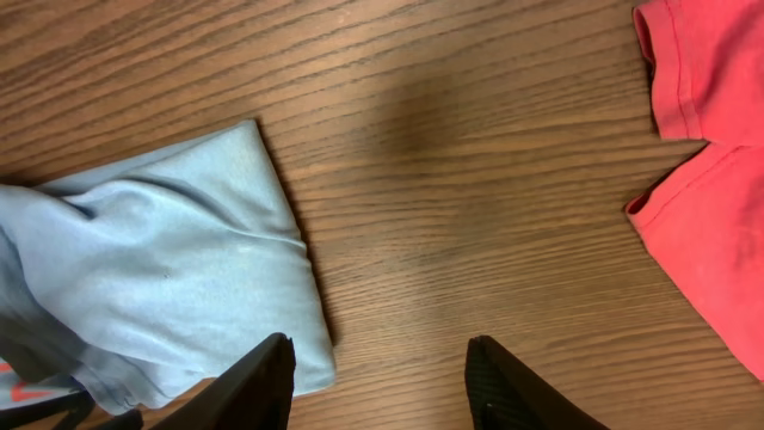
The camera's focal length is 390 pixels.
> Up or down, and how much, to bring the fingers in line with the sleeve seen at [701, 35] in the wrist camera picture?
Up by 7.3 cm.
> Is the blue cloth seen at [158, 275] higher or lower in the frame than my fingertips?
Higher.
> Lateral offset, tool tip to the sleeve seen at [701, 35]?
Right by 16.8 cm.
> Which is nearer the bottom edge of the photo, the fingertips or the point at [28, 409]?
The point at [28, 409].
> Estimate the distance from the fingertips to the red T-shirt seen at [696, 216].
25.1 cm.
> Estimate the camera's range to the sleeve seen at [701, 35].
20.1 cm.
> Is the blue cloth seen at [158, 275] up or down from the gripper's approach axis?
Down.
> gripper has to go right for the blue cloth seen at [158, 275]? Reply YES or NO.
NO.
